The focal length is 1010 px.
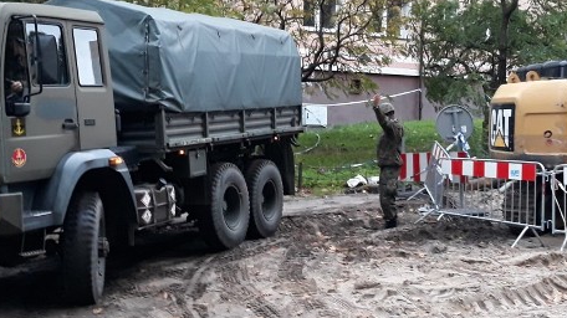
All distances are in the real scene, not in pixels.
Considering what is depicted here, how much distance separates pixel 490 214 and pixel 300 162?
11.7 m

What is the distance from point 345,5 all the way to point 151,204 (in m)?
14.3

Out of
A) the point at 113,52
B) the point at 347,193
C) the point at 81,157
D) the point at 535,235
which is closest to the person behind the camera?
the point at 81,157

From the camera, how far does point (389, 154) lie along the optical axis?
14.7 m

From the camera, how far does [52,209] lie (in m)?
8.81

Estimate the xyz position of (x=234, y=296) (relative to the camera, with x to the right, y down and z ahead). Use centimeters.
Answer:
(-48, 135, 986)

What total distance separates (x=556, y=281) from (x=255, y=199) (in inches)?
198

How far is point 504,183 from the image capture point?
14.0 meters

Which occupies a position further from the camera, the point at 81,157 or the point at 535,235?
the point at 535,235

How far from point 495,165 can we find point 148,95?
16.1 ft

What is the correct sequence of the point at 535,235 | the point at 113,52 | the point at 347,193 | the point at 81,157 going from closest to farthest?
the point at 81,157, the point at 113,52, the point at 535,235, the point at 347,193

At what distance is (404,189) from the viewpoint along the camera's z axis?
821 inches

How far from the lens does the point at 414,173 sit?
1664cm

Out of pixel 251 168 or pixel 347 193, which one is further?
pixel 347 193

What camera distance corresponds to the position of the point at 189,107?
37.9 feet

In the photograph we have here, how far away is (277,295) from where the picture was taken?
9.81m

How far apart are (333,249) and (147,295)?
334cm

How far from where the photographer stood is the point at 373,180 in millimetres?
23150

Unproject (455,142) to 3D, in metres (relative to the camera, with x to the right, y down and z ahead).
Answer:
(2.91, -0.28, 17.26)

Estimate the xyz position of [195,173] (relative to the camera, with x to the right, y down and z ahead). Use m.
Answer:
(-1.05, 0.17, 11.96)

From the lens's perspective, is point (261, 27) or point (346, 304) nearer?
point (346, 304)

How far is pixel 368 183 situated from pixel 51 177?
14.5 m

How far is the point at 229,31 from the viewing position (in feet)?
42.9
